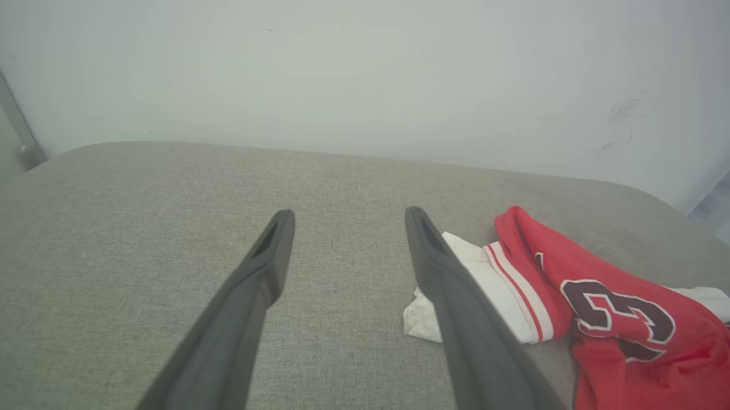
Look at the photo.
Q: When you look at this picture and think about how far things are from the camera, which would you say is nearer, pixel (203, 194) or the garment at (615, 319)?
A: the garment at (615, 319)
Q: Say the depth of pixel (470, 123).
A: 0.654 m
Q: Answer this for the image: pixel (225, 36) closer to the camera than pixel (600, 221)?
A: nope
